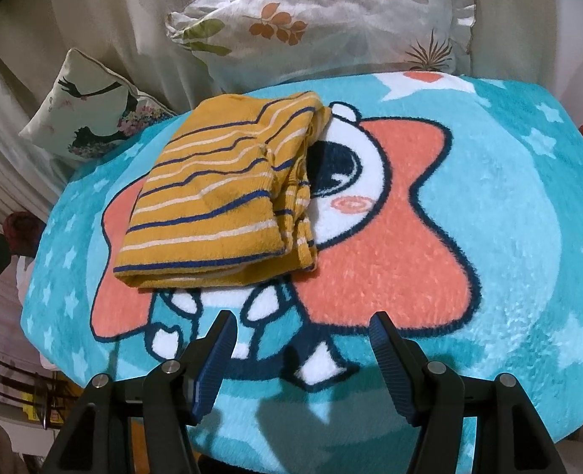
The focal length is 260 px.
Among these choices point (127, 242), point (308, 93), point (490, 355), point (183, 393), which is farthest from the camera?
point (308, 93)

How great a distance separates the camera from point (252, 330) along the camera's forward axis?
20.5 cm

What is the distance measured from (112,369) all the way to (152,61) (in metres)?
0.534

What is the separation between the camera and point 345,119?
0.302 m

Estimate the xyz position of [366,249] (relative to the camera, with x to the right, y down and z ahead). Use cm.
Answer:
(6.3, 1.0, 21.1)

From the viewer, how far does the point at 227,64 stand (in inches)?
14.29

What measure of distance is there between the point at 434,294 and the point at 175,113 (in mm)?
615

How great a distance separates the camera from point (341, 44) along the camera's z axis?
303 millimetres

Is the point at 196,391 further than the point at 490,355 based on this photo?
No

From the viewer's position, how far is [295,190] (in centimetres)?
21.2

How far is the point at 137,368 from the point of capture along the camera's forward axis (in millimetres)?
214

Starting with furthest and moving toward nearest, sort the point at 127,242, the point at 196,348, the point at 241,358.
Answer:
the point at 127,242
the point at 241,358
the point at 196,348

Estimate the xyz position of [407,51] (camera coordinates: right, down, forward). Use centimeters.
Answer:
(17.4, -29.0, 29.6)

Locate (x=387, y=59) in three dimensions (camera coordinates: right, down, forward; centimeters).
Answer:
(14.5, -28.0, 31.6)

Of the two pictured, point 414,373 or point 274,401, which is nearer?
point 414,373

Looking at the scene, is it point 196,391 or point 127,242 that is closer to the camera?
point 196,391

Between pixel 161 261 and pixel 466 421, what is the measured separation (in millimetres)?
277

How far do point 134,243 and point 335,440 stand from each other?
24.8cm

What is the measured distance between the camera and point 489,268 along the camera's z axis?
0.542ft

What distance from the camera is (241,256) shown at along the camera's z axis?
0.182 meters

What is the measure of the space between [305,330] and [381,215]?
0.120 meters

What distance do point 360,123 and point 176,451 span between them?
13.14 inches

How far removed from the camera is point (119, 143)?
48.4 centimetres
